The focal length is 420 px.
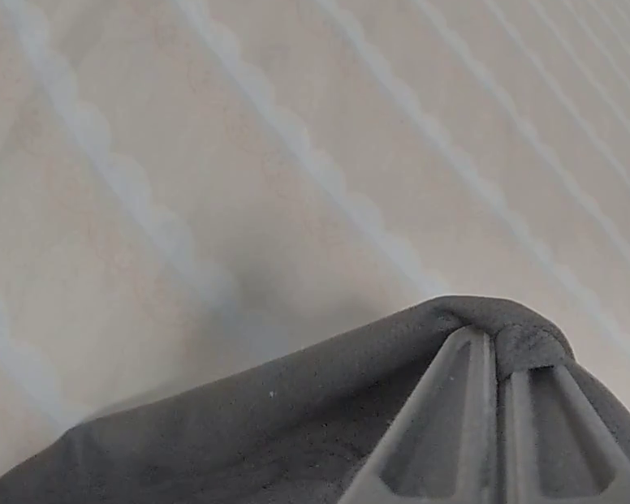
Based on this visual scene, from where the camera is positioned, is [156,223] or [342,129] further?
[342,129]

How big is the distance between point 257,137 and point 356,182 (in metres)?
0.055

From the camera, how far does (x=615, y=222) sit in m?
0.301

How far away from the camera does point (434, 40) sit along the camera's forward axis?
0.263 metres

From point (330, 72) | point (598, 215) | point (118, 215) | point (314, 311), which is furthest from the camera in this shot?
point (598, 215)

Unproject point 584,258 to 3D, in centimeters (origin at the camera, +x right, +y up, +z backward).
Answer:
(19.5, -1.5, -27.6)

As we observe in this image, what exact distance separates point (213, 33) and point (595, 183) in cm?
31.3

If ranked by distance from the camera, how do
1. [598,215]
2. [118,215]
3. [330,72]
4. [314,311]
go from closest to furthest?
[118,215], [314,311], [330,72], [598,215]

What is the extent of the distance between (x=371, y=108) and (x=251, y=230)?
9.9 centimetres

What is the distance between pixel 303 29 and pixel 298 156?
0.078 metres

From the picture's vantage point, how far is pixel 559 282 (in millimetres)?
262

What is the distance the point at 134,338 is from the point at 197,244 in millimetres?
45

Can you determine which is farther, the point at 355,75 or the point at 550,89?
the point at 550,89

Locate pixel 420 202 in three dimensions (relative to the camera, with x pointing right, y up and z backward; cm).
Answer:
(5.8, 2.7, -23.5)

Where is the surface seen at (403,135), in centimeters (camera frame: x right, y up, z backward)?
(4.9, 6.7, -23.9)

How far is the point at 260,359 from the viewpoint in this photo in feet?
0.632

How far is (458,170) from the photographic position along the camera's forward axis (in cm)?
24.9

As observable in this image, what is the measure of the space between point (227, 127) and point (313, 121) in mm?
45

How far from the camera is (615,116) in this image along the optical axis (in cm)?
34.2

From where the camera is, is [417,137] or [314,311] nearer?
[314,311]

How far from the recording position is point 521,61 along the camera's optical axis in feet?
0.974

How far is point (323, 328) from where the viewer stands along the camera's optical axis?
0.204m

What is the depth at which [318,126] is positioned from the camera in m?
0.221
